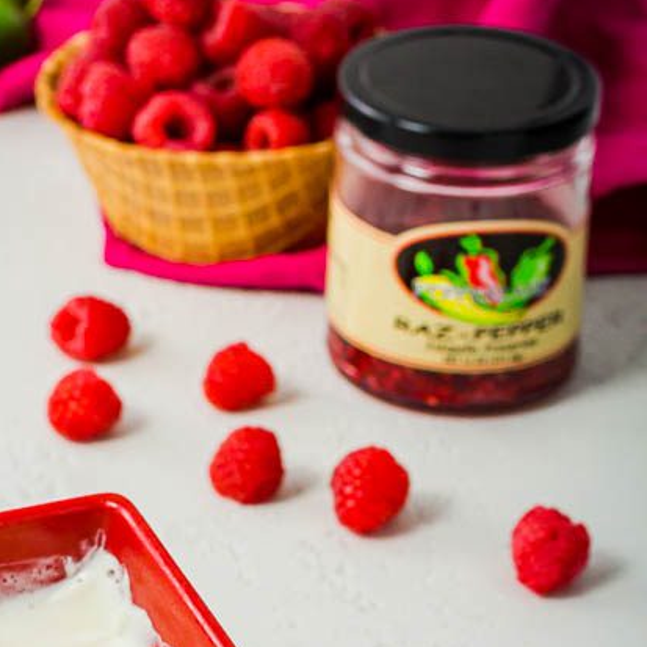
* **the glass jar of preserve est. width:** 6.4 cm
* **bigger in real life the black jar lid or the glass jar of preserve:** the glass jar of preserve
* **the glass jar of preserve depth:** 85.4 cm
